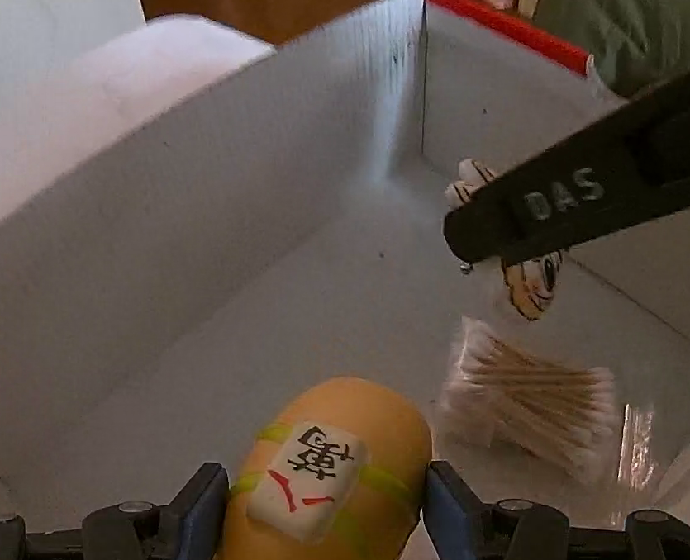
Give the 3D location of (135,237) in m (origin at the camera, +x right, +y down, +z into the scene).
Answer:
(-0.075, -0.016, 0.214)

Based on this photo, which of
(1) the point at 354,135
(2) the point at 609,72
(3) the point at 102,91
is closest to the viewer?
(1) the point at 354,135

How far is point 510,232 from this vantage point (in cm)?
11.4

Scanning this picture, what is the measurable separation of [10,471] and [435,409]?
0.575 ft

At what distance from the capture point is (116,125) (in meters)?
0.367

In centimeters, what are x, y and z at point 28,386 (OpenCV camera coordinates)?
(-11.8, 3.8, 20.7)

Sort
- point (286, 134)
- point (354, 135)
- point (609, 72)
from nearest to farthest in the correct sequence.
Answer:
point (286, 134) → point (354, 135) → point (609, 72)

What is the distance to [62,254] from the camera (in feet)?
0.634

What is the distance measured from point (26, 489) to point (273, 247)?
151mm

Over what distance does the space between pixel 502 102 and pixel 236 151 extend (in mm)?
117

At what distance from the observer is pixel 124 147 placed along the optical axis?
192 millimetres

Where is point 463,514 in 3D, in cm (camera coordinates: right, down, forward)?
(2.1, 4.1, 10.2)

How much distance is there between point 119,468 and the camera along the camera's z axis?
22.3 centimetres

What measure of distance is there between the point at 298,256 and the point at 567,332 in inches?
4.97

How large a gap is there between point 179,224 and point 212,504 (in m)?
0.136

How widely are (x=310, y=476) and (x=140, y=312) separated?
138 mm

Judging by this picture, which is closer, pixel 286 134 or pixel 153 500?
pixel 153 500

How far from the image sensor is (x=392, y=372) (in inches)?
9.80

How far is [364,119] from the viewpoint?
10.87 inches

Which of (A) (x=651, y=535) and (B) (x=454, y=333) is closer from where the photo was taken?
(A) (x=651, y=535)

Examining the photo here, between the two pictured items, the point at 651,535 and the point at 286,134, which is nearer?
the point at 651,535

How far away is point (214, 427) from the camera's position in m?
0.234

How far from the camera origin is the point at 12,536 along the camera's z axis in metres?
0.079
